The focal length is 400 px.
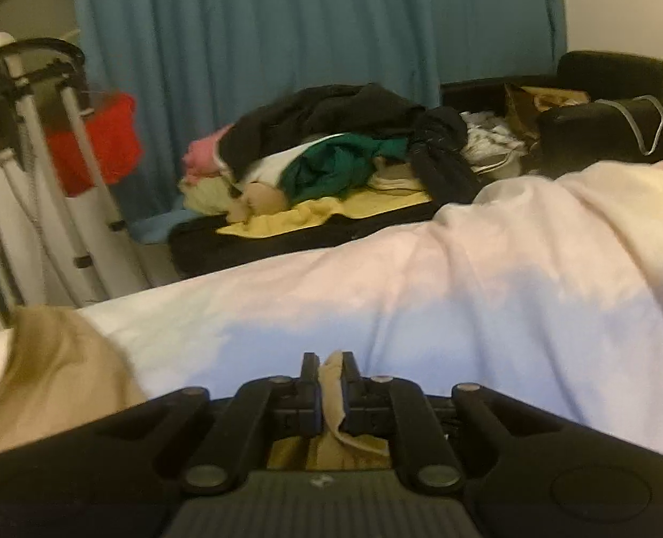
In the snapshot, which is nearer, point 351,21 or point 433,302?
point 433,302

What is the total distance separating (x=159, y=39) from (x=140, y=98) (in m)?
0.20

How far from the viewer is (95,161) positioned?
2.710 feet

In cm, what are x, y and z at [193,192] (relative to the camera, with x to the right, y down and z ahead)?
(-37.6, -20.9, 103.0)

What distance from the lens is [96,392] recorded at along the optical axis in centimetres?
19.6

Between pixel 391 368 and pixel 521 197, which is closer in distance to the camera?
pixel 391 368

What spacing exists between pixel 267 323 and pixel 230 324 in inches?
0.99

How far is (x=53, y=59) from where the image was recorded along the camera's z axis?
68.7 centimetres

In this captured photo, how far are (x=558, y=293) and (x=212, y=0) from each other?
49.19 inches

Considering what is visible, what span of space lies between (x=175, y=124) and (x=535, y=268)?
1.21 metres

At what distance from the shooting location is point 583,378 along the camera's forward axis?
0.556 ft

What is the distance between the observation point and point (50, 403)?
0.570 ft

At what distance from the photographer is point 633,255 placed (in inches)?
8.59

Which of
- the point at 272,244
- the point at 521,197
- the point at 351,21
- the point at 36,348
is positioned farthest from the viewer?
the point at 351,21

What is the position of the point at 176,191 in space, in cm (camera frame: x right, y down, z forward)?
(-50.0, -25.1, 119.9)

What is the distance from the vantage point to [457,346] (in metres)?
0.21

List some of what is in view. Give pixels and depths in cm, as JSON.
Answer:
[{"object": "blue curtain", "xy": [290, 5], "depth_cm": 103.5}, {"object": "shirt", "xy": [23, 379], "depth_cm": 18.6}]

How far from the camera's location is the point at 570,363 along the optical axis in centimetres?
17.8
